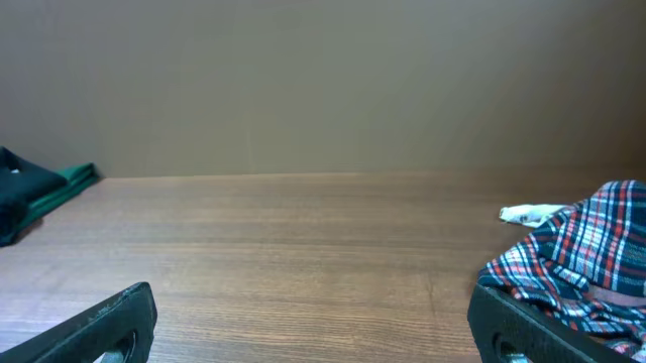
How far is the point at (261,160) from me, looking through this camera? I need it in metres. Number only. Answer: 0.635
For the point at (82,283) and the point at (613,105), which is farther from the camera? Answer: point at (613,105)
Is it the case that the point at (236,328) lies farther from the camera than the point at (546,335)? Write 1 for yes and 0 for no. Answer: 1
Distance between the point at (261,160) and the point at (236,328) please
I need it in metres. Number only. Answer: 0.366
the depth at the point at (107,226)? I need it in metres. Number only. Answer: 0.516
